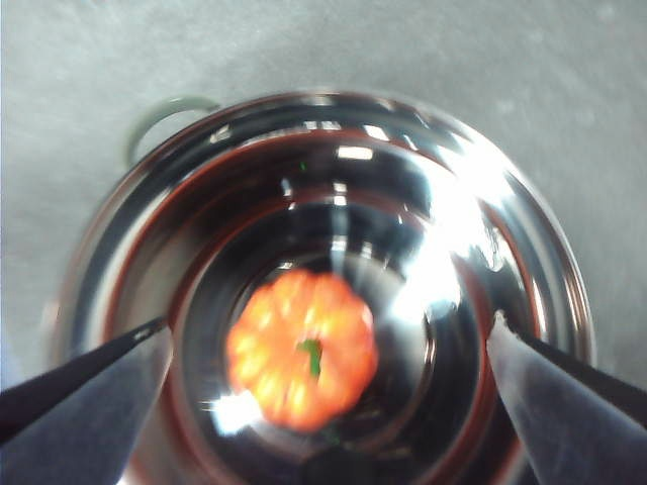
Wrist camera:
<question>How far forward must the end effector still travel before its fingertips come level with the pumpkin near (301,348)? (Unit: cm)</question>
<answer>The remaining forward travel before the fingers are even with the pumpkin near (301,348) is 7.3 cm.</answer>
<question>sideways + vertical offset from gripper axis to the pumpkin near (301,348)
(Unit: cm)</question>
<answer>The alignment correction needed for the pumpkin near (301,348) in the tool frame is 1.4 cm left and 5.6 cm down.</answer>
